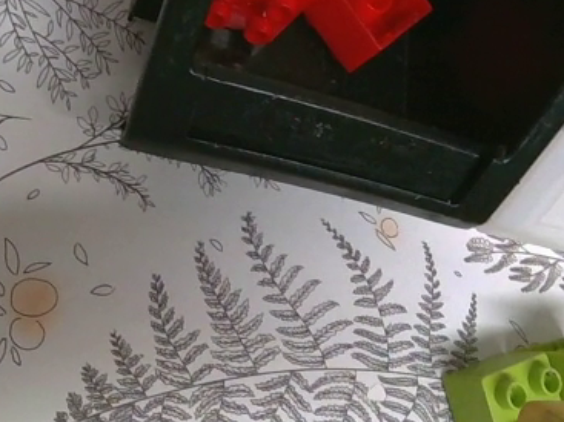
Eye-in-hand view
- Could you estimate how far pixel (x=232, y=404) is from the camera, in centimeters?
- 18.1 centimeters.
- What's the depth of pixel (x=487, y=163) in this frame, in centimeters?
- 18.7 centimeters.
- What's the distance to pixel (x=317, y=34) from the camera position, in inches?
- 8.7 inches.
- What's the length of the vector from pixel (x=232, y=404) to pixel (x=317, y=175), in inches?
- 2.9 inches.
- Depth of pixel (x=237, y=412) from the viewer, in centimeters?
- 18.2 centimeters.
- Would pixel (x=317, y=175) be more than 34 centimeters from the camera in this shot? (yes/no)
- No.
